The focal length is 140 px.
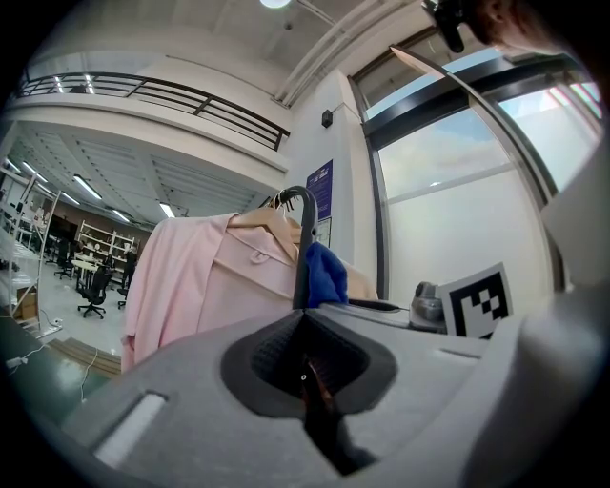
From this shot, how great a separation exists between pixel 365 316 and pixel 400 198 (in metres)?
1.025

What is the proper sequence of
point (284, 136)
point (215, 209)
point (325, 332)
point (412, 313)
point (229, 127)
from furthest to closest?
point (215, 209)
point (284, 136)
point (229, 127)
point (412, 313)
point (325, 332)

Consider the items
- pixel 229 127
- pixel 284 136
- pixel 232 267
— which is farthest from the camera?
pixel 284 136

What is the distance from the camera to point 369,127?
1.048m

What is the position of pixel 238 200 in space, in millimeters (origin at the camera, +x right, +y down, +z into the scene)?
(-1191, -748, 2393)

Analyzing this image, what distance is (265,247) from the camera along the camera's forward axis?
0.864 feet

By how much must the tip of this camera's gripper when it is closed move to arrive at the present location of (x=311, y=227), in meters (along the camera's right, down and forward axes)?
(0.001, -0.076, 0.104)

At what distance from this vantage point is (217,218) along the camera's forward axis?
0.254m

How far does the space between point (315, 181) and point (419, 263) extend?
2.918 feet

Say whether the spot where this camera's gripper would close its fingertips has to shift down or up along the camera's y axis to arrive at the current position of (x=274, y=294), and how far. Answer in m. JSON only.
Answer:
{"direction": "down", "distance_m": 0.038}

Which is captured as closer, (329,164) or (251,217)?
(251,217)

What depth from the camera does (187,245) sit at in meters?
0.215

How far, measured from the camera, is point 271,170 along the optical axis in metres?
1.618

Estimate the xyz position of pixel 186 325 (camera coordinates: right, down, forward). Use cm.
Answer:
(-19.1, 13.4, 17.3)

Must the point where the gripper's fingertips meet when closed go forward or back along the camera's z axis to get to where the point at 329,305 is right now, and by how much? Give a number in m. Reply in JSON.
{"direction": "forward", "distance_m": 0.038}

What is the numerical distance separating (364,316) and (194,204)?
3.339m

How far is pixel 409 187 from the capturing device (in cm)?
82.4

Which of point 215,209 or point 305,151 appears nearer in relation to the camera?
point 305,151

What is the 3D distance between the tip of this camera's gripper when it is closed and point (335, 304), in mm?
49

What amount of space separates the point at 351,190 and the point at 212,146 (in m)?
1.538

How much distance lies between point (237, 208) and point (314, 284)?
291.3 centimetres

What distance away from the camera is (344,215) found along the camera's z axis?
74.3 centimetres

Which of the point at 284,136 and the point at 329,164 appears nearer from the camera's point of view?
the point at 329,164

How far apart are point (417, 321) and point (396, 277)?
0.839 meters

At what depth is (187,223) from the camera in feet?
0.770

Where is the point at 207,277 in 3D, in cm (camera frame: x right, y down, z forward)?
(-16.6, 6.0, 21.2)

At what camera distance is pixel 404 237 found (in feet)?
2.597
